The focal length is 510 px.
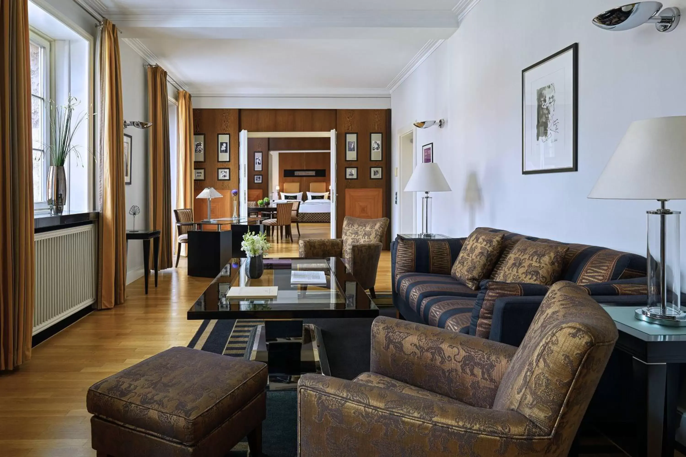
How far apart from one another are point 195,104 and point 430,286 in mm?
7174

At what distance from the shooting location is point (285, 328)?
3061 mm

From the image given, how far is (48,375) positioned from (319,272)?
1.71 m

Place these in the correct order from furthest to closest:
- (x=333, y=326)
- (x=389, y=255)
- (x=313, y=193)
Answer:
(x=313, y=193) > (x=389, y=255) > (x=333, y=326)

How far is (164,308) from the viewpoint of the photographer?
471 centimetres

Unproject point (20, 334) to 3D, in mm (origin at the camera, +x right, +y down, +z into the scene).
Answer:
(-1942, 638, 3090)

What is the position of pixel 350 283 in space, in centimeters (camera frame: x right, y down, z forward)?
(5, 32, 302)

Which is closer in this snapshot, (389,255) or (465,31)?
(465,31)

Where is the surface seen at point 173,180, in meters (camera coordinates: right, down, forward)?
(-2.80, -0.80, 8.50)

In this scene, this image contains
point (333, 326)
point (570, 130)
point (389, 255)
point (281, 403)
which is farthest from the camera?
point (389, 255)

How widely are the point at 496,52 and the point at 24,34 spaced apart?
349cm

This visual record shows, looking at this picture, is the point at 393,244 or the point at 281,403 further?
the point at 393,244

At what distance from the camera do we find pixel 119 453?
1.76 m

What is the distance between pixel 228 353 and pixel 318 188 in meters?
14.3

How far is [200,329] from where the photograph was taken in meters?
3.99

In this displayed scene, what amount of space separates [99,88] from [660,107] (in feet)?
14.6

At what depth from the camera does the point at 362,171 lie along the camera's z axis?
9.48m

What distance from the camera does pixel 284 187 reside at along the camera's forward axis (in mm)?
17484

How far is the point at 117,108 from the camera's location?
4.88 metres

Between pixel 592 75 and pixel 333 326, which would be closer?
pixel 592 75

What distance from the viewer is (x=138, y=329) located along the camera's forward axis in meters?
3.99

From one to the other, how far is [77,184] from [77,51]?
1198 mm

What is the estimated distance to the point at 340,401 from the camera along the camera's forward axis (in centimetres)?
132
